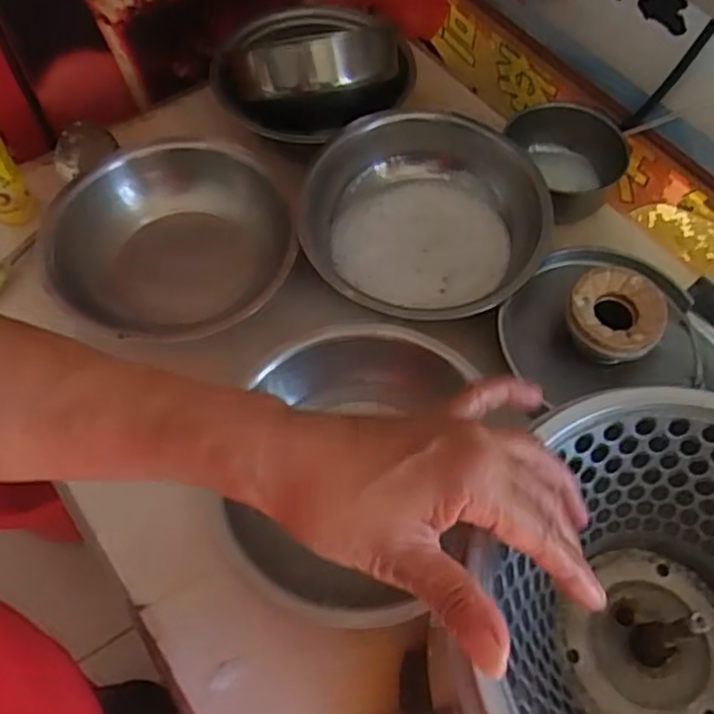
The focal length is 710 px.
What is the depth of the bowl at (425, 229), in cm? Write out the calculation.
Opposite edges: (298, 215), (552, 215)
True span ≈ 33.5 cm
Apparent span = 552 - 298 = 254 px
Depth = focal length · true span / apparent span = 710 · 33.5 / 254 = 93.6 cm
